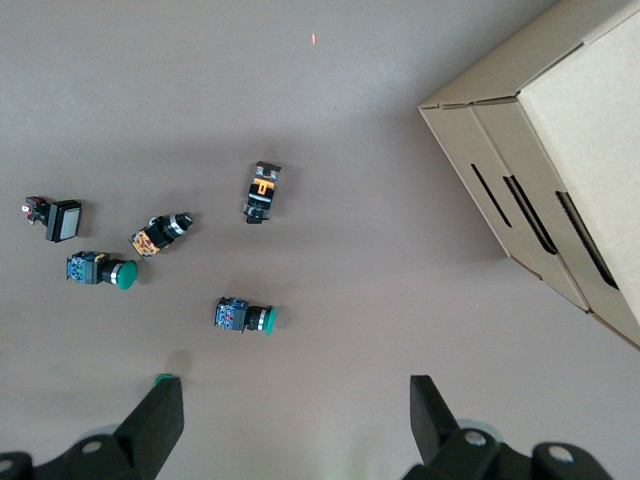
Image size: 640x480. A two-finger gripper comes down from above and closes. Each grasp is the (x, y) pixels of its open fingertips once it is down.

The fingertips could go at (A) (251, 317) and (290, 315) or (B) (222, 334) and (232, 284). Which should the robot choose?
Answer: B

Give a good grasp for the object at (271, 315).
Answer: [[214, 304], [279, 311]]

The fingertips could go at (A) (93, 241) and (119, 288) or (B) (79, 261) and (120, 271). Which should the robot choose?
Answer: A

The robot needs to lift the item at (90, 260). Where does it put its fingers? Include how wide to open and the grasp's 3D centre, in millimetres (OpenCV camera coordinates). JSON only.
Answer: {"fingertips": [[105, 285], [106, 246]], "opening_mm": 56, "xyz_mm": [-291, 33, 518]}

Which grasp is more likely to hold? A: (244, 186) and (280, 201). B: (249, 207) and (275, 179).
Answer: A

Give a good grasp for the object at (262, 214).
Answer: [[243, 188], [281, 199]]

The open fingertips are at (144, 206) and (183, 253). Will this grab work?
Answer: Yes

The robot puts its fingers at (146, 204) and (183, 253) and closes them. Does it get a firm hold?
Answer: Yes

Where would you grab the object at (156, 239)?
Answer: [[150, 212], [179, 246]]

